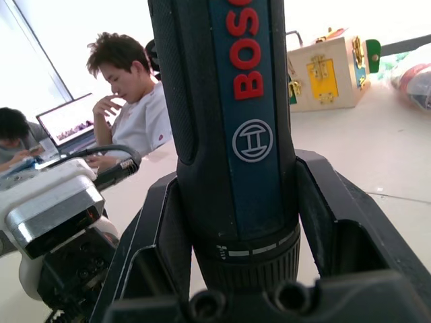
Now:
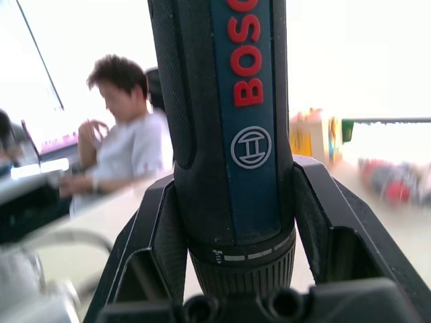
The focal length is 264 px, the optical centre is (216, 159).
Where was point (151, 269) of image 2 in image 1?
on the gripper
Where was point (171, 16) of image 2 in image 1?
on the gripper
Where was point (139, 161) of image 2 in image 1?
[153, 134]
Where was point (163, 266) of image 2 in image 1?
on the gripper
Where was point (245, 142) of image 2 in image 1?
moved
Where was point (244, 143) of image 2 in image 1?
moved
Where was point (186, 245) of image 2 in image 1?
on the gripper
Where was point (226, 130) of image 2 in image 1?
moved
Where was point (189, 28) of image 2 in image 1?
on the gripper
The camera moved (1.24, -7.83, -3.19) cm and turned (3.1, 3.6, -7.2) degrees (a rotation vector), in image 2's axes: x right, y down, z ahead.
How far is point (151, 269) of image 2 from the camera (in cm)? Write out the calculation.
Same point in image 1: it moves with the camera, so can't triangulate
Estimated depth ≈ 6.1 cm
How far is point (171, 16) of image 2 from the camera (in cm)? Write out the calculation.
Same point in image 1: it moves with the camera, so can't triangulate
Estimated depth ≈ 6.0 cm
